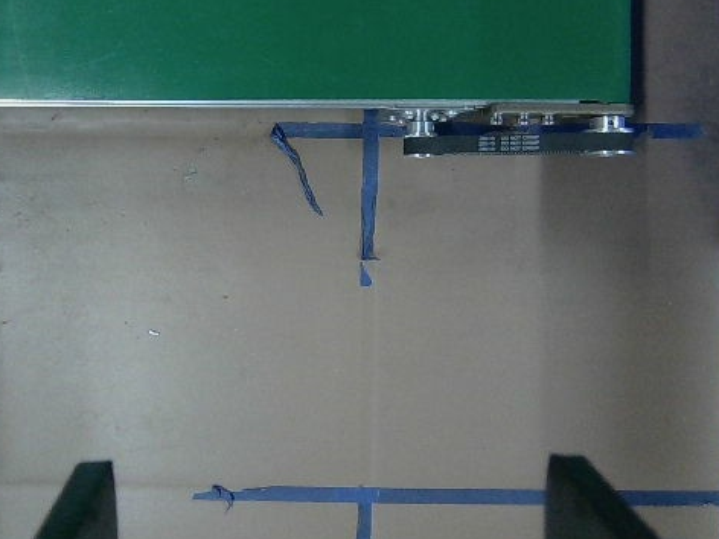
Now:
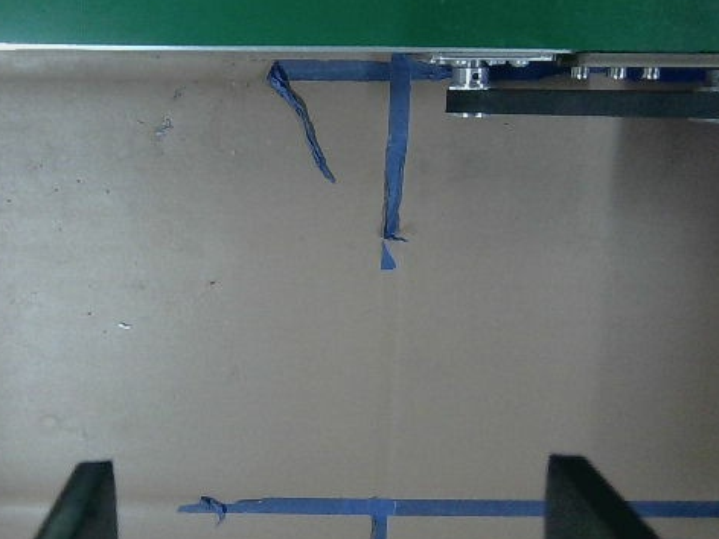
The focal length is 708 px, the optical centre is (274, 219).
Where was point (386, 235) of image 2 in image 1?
[363, 257]
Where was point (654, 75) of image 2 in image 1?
[549, 121]
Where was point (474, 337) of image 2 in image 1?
[438, 342]
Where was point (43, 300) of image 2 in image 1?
[90, 311]
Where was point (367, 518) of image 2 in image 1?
[354, 505]
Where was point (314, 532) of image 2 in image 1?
[309, 518]
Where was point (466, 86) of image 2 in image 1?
[417, 134]
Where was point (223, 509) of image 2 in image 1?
[231, 496]
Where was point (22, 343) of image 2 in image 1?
[70, 347]
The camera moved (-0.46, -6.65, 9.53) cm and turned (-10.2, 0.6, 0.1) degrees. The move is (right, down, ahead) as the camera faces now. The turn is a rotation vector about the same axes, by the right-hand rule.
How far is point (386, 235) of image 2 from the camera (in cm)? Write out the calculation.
In image 1: (363, 257)
Lens distortion: small
Corrected for the turn = (363, 257) rotated by (10.2, -0.6, -0.1) degrees = (356, 130)
Parallax in y = 130 - 235 = -105 px
Pixels from centre = 130 - 219 = -89 px
Depth = (focal length · move down - pixels from centre · move ahead) / parallax = (708 · (-6.65) - (-89) · 9.53) / (-105) = (-4708.2 - (-848.17)) / (-105) = -3860.03 / (-105) = 36.8 cm
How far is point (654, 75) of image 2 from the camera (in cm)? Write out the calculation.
In image 1: (549, 121)
Lens distortion: small
Corrected for the turn = (549, 121) rotated by (10.2, -0.6, -0.1) degrees = (552, -12)
Parallax in x = 552 - 654 = -102 px
Pixels from centre = 552 - 274 = 278 px
Depth = (focal length · move right - pixels from centre · move ahead) / parallax = (708 · (-0.46) - 278 · 9.53) / (-102) = (-325.68 - 2649.34) / (-102) = -2975.02 / (-102) = 29.2 cm
